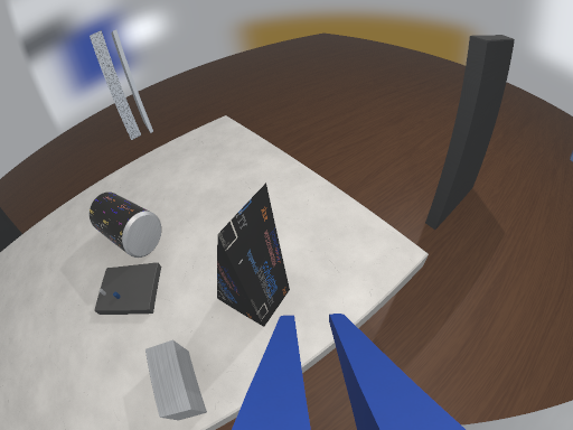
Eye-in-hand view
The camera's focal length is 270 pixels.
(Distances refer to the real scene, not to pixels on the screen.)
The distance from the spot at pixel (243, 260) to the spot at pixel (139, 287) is 0.197 m.
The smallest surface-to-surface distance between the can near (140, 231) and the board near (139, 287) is 0.010 m.
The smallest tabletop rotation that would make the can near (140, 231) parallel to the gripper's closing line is 30 deg.
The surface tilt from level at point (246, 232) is 90 deg.
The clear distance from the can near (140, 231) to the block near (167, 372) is 0.142 m.
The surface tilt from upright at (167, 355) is 90 deg.
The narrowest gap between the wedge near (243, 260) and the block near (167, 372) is 0.068 m.
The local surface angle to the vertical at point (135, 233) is 0 deg.
